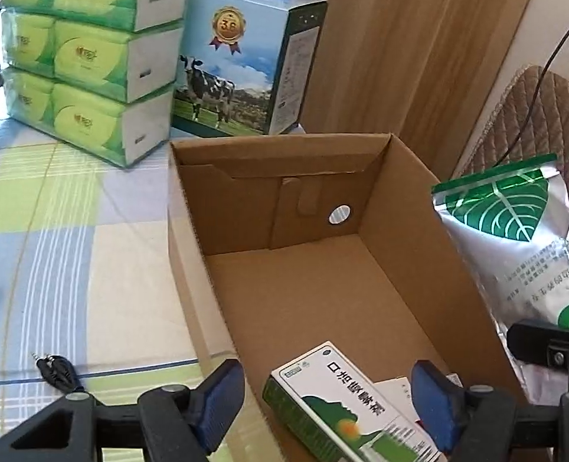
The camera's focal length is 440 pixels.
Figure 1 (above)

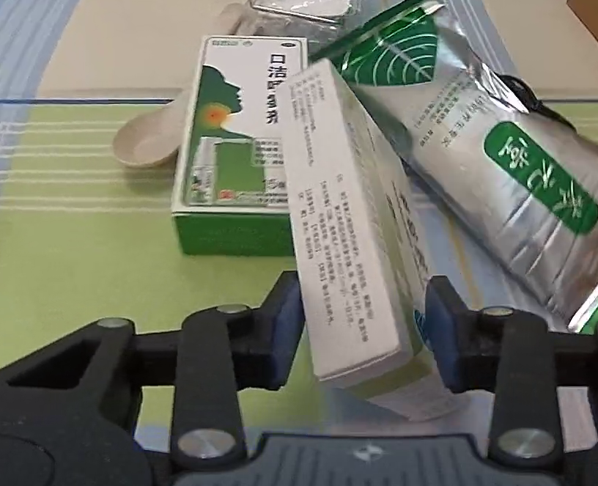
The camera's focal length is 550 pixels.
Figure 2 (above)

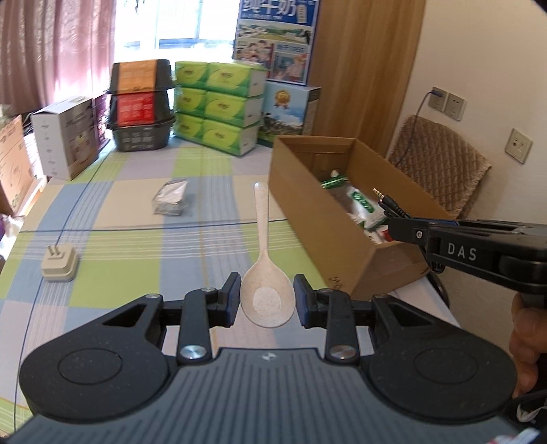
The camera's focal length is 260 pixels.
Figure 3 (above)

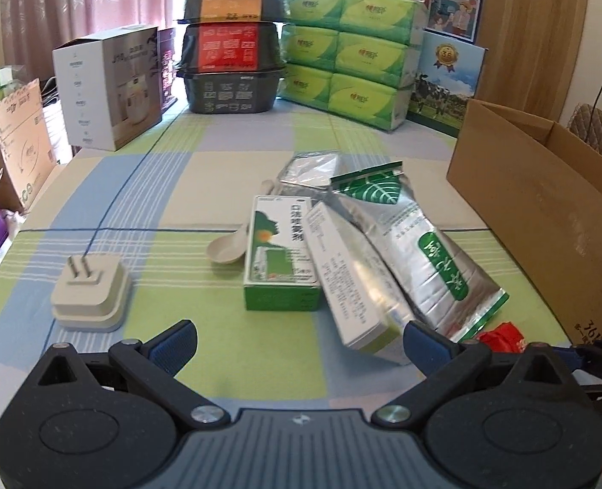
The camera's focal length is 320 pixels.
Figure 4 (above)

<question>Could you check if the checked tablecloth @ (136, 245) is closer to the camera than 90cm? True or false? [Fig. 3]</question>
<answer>True.</answer>
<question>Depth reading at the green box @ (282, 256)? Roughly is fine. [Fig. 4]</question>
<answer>Around 24cm.</answer>
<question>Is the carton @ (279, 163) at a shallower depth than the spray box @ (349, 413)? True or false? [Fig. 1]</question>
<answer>False.</answer>
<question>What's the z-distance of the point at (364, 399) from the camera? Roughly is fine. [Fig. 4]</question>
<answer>The camera is 19cm from the point at (364, 399).</answer>
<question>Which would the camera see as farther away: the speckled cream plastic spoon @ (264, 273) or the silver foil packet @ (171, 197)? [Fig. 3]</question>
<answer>The silver foil packet is farther.</answer>
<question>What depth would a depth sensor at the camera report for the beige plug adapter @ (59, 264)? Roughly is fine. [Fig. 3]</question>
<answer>29cm.</answer>
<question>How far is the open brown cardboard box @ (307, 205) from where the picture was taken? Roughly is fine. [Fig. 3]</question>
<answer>Roughly 41cm.</answer>
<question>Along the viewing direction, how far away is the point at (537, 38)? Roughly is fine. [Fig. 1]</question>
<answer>It's 71cm away.</answer>
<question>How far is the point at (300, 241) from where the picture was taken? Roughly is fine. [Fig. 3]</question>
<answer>I'd say 45cm.</answer>
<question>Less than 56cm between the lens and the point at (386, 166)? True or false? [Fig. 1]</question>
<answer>True.</answer>
